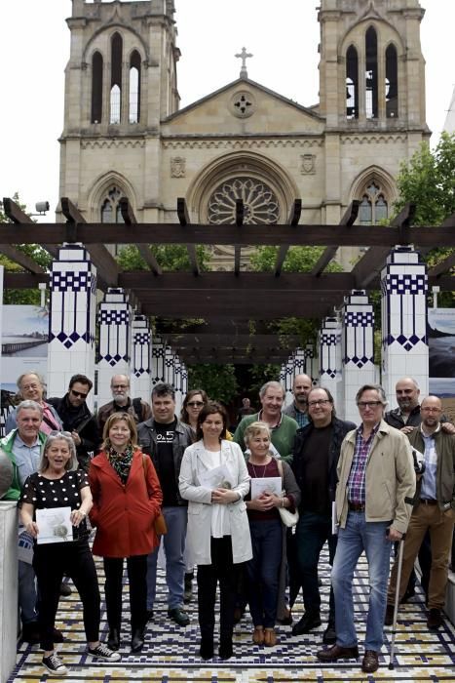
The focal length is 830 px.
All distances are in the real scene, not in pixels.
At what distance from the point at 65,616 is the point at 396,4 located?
43.4 meters

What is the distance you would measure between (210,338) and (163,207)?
1966 centimetres

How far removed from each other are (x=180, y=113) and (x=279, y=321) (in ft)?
65.7

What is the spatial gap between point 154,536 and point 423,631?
215 cm

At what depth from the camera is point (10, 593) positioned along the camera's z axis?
5.32 meters

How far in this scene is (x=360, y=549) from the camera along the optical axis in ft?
18.4

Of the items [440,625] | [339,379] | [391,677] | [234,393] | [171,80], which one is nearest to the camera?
[391,677]

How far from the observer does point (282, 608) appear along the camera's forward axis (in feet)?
21.0

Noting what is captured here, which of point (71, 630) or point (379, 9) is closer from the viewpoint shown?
point (71, 630)

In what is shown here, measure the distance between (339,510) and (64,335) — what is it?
6.60 meters

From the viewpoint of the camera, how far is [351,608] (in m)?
5.54

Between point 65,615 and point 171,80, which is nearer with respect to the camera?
point 65,615

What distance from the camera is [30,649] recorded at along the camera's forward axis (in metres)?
5.73

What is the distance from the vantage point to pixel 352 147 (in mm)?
42656

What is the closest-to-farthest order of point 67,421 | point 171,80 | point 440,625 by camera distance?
point 440,625, point 67,421, point 171,80

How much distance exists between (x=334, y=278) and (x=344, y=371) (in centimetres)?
199

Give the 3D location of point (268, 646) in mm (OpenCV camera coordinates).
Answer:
(287, 2132, 5797)

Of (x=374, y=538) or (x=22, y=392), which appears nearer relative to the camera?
(x=374, y=538)

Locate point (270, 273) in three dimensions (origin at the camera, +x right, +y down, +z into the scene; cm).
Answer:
(75, -119, 1451)

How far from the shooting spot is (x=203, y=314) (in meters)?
18.3

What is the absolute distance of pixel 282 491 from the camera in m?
5.95

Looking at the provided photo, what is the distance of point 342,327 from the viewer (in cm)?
1592

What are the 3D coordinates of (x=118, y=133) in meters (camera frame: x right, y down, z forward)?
(-5.76, -10.99, 43.72)
